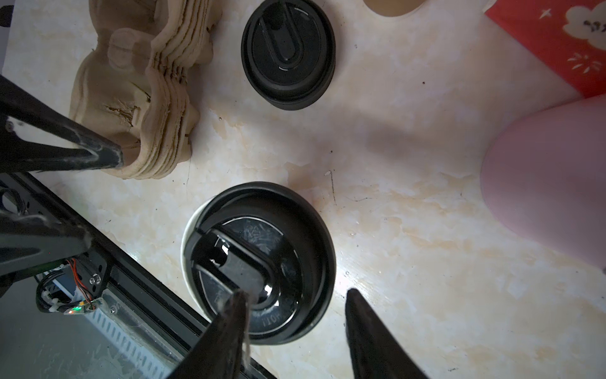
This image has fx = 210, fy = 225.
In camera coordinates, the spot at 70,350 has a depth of 35.5 cm.
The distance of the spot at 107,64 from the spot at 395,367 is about 30.0 cm.
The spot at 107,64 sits 20.8 cm from the camera.
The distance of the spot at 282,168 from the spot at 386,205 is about 11.4 cm.
